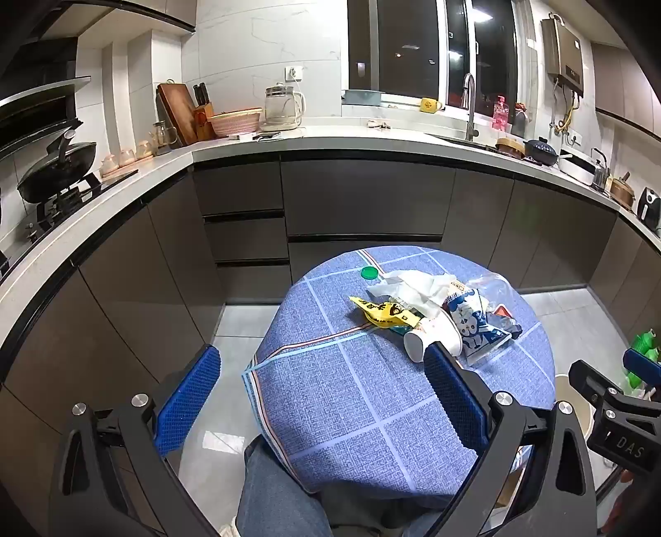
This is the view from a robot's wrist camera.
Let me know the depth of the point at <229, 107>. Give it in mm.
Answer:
Depth: 1103 mm.
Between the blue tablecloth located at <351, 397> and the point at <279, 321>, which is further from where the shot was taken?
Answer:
The point at <279, 321> is farther.
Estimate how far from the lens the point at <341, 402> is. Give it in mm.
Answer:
Somewhere near 314 mm.
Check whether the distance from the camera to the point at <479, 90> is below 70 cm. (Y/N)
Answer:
N
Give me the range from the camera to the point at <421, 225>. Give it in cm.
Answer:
98 cm from the camera.
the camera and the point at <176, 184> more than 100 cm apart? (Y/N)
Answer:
N
